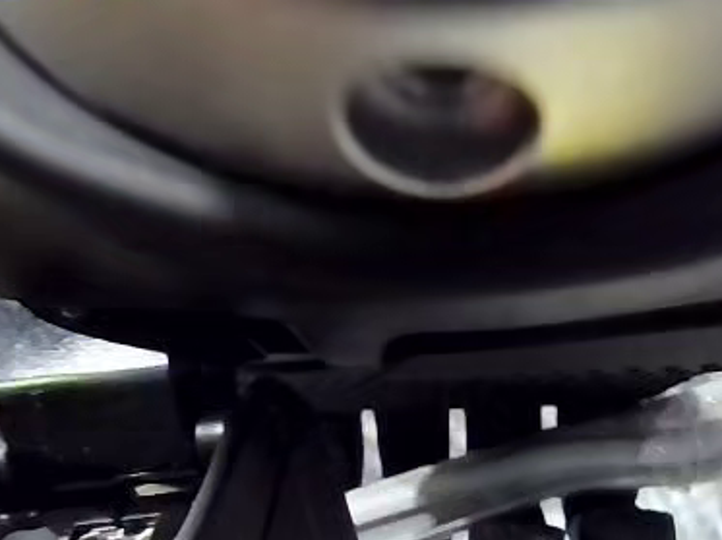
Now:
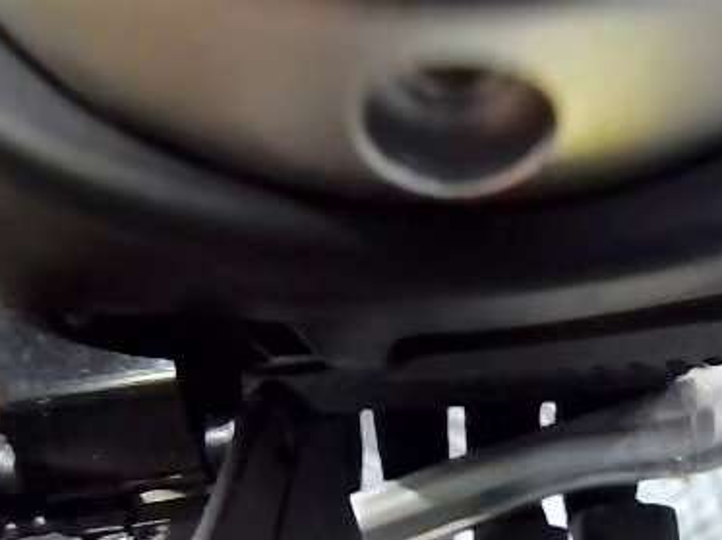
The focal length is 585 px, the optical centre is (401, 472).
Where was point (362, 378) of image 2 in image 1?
on the gripper
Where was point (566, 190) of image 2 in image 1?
on the gripper
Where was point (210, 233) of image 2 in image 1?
on the gripper
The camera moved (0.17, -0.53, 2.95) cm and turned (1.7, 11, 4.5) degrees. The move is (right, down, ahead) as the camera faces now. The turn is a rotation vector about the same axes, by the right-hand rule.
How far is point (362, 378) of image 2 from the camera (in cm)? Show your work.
Same point in image 1: it moves with the camera, so can't triangulate
Depth: about 6.6 cm
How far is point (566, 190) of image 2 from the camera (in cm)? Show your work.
Same point in image 1: it moves with the camera, so can't triangulate
Depth: about 4.7 cm
